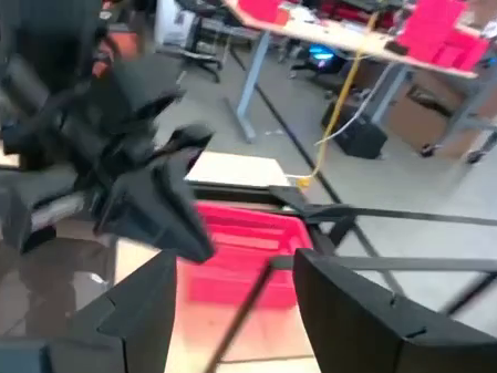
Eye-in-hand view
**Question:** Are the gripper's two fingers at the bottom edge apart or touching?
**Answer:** The two fingers are apart.

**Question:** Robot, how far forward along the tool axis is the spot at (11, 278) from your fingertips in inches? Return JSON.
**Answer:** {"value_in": 8.1}

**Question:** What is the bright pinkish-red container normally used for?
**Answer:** Holding or storing items

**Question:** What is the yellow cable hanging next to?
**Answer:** The yellow cable hangs next to a dark box-shaped object on the floor.

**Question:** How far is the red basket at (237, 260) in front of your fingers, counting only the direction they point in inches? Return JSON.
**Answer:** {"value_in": 11.5}

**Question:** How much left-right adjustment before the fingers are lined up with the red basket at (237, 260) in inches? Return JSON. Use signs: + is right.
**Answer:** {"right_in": 1.4}

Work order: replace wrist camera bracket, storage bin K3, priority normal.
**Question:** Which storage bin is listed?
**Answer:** Bin K3

